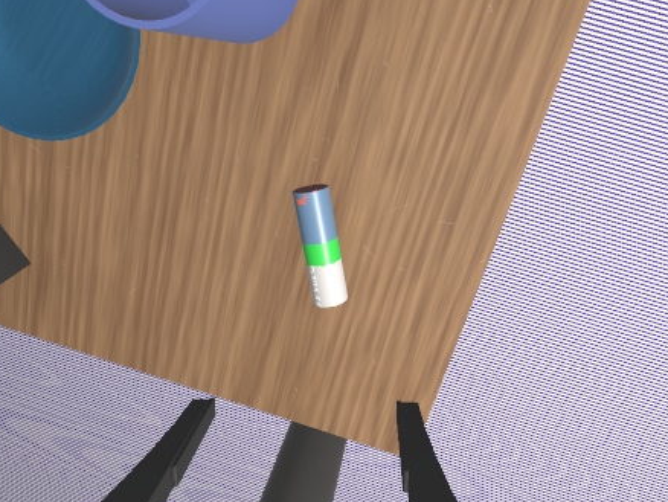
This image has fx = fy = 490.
Q: Looking at this photo, what's the depth of the battery at (321,244)? Answer in a sentence.
A: The range from the camera to the battery at (321,244) is 27.8 centimeters.
Q: distance from camera to the bowl at (20,20)? Answer in a sentence.
A: The image puts the bowl at (20,20) at a depth of 28.3 centimeters.
Q: How far does the spot at (279,28) sit from the battery at (321,244)? Answer in a sentence.
A: The estimated distance from the spot at (279,28) to the battery at (321,244) is 12.0 centimeters.
Q: Report the point-to-point distance between the bowl at (20,20) and the spot at (324,98). Answer in a sentence.
A: The distance from the bowl at (20,20) to the spot at (324,98) is 18.0 centimeters.
Q: Estimate, in the real 3D scene, the distance from the spot at (665,63) to the spot at (293,354). Answer in a sentence.
A: The 3D distance between the spot at (665,63) and the spot at (293,354) comes to 92.0 centimeters.
